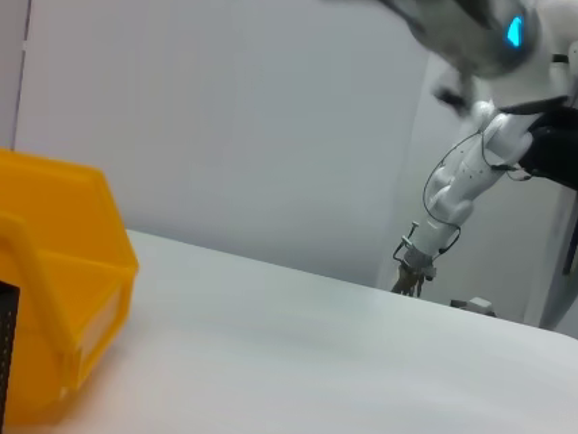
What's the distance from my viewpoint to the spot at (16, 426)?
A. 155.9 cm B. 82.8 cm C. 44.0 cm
C. 44.0 cm
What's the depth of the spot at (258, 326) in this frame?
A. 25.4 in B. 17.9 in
A. 25.4 in
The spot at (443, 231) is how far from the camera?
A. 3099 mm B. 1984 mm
B. 1984 mm
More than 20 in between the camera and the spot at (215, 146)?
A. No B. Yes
B. Yes
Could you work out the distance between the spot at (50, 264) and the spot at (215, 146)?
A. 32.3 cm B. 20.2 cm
A. 32.3 cm
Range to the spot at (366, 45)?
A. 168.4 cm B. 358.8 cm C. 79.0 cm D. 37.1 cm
C. 79.0 cm
